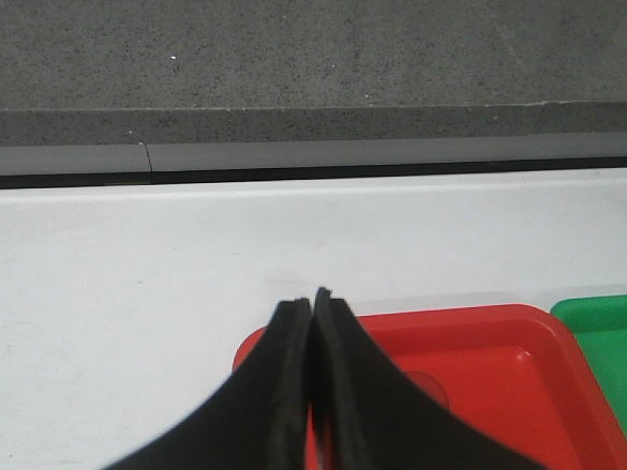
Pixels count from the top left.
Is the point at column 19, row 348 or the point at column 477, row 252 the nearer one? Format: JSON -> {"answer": "point at column 19, row 348"}
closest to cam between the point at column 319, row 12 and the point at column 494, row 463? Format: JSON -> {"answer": "point at column 494, row 463"}
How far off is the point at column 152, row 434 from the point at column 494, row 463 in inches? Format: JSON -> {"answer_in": 14}
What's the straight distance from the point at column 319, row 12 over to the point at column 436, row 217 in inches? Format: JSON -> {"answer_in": 10}
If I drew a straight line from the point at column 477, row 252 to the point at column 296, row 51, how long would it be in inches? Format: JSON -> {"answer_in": 11}
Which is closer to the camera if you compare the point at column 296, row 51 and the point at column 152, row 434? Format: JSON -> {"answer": "point at column 152, row 434"}
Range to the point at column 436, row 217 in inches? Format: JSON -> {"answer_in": 21}
